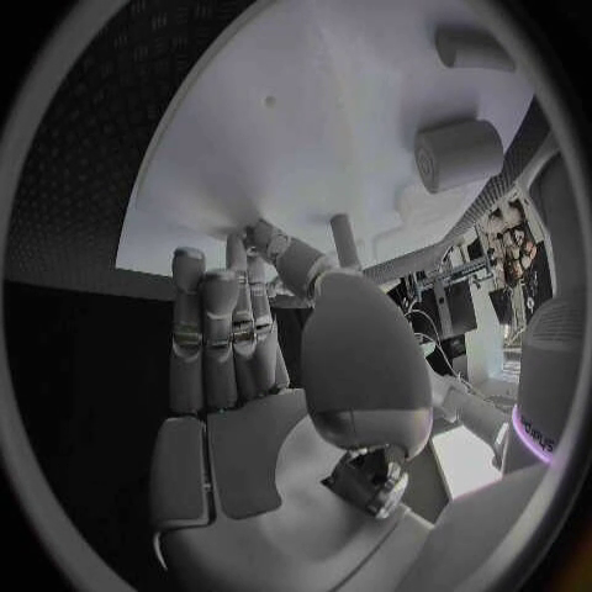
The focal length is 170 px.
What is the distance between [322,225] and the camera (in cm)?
16.1

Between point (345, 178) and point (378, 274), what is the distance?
404mm

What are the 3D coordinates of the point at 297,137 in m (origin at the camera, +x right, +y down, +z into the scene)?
(0.003, -0.069, 0.075)

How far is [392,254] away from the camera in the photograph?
289 mm

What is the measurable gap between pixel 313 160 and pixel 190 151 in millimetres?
73

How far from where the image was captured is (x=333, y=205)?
0.443 feet

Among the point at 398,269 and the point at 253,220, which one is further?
the point at 398,269

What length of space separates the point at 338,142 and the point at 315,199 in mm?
46

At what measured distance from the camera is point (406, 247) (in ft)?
0.862

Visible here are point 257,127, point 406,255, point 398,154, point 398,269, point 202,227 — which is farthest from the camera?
point 398,269

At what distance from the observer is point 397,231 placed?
19.4 cm

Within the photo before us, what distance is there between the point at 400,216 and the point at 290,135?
155 millimetres

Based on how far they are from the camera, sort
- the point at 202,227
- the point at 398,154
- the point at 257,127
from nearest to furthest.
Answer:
the point at 257,127, the point at 398,154, the point at 202,227

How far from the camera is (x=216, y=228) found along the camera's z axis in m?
0.129

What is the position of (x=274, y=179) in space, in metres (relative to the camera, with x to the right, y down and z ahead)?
(-0.011, -0.062, 0.100)

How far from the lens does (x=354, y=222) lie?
165 mm

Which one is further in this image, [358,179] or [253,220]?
[253,220]

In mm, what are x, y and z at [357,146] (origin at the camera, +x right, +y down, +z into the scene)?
(41, -75, 83)

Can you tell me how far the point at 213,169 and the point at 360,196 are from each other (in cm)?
11.7

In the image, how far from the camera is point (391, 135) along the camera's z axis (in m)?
0.074

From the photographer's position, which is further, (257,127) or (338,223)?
(338,223)

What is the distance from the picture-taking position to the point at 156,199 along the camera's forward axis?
8.1cm

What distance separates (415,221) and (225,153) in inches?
8.71
